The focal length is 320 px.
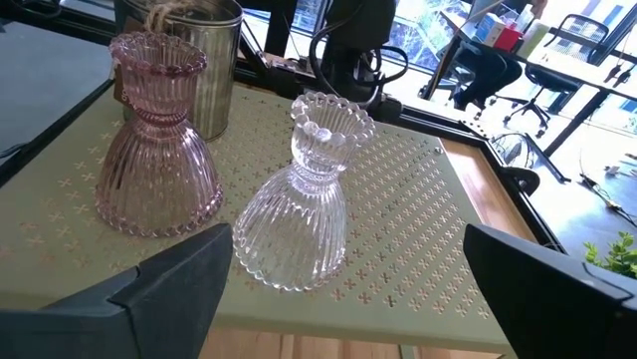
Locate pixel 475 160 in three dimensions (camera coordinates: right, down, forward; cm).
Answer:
(32.2, -4.0, 69.1)

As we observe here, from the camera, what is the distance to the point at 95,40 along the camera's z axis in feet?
1.96

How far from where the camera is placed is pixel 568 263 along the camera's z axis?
7.5 cm

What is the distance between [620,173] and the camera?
301.4 centimetres

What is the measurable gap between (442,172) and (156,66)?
252 mm

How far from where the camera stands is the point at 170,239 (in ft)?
0.60

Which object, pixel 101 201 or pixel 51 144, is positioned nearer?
pixel 101 201

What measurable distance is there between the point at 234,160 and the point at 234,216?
5.5 cm

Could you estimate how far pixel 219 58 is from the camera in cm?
20.5

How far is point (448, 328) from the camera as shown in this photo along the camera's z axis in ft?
0.61

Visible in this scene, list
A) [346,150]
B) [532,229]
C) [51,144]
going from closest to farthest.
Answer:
[346,150] < [51,144] < [532,229]

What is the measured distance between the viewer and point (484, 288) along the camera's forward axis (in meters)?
0.10

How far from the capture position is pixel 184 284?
7.5cm

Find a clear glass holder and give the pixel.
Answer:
(303, 199)

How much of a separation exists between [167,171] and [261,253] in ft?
0.22

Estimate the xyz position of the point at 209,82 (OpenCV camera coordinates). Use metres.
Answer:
(-0.076, -0.064, 0.213)

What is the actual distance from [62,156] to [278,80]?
243 millimetres

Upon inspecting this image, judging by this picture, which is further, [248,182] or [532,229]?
[532,229]
